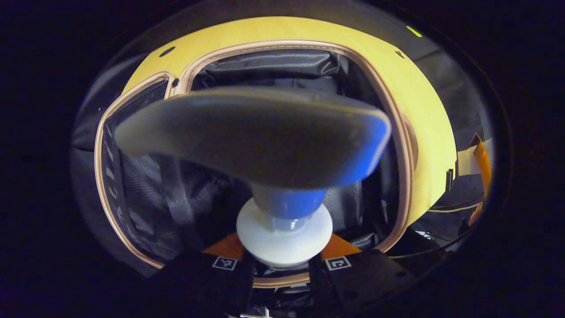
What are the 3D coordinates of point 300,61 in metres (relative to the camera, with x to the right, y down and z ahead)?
(0.021, -0.157, 0.150)

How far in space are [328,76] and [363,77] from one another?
0.059m

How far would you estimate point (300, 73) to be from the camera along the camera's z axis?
0.549 ft

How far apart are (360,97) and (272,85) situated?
0.125 metres

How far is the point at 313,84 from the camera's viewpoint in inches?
7.25

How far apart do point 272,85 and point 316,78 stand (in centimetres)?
7.0

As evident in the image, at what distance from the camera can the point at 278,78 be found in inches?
6.87

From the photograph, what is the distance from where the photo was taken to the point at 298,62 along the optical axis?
0.151 m

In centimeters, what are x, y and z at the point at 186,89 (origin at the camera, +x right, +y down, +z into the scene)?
(-11.5, -9.5, 11.5)

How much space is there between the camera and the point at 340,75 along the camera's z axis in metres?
0.169

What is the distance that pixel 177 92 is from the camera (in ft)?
0.356

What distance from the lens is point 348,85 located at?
16.9cm

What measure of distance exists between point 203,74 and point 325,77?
176 mm

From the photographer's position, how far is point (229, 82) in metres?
0.157

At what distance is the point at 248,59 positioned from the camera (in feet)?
0.440

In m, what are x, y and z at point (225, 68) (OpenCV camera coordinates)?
(-0.077, -0.137, 0.134)
